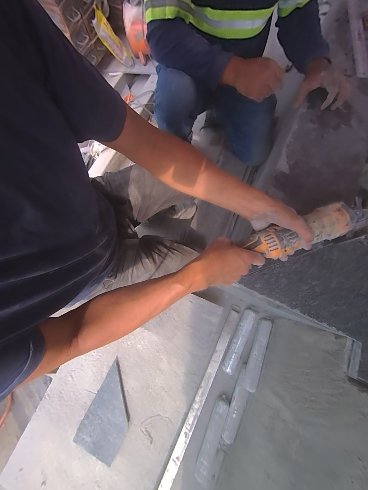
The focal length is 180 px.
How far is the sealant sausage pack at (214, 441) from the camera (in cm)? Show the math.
Edges: (222, 396), (201, 485)
Real size ≈ 33.3 cm
Size in pixels = √((222 − 201)² + (485 − 396)²) = 91 px
Distance from the camera = focal length × real size ÷ size in pixels = 180 × 33.3 ÷ 91 = 65.9 cm
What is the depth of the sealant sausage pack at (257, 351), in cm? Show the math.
Edges: (266, 318), (247, 391)
Real size ≈ 29.2 cm
Size in pixels = √((266 − 247)² + (391 − 318)²) = 75 px
Distance from the camera = focal length × real size ÷ size in pixels = 180 × 29.2 ÷ 75 = 70.1 cm
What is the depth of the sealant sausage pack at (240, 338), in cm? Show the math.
Edges: (251, 309), (226, 372)
Real size ≈ 28.2 cm
Size in pixels = √((251 − 226)² + (372 − 309)²) = 68 px
Distance from the camera = focal length × real size ÷ size in pixels = 180 × 28.2 ÷ 68 = 74.6 cm
